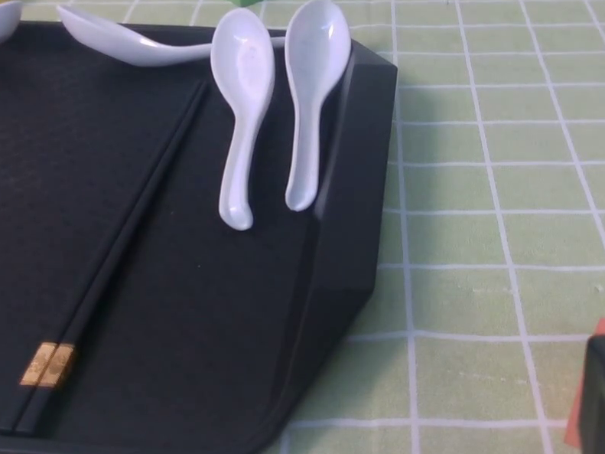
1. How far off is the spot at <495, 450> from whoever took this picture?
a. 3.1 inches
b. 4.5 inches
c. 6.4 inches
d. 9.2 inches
d. 9.2 inches
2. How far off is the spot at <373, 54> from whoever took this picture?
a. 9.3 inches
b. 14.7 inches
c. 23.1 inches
b. 14.7 inches
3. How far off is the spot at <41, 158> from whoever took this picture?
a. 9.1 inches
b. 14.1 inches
b. 14.1 inches
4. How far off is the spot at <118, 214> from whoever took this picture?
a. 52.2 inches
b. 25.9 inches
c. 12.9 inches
c. 12.9 inches
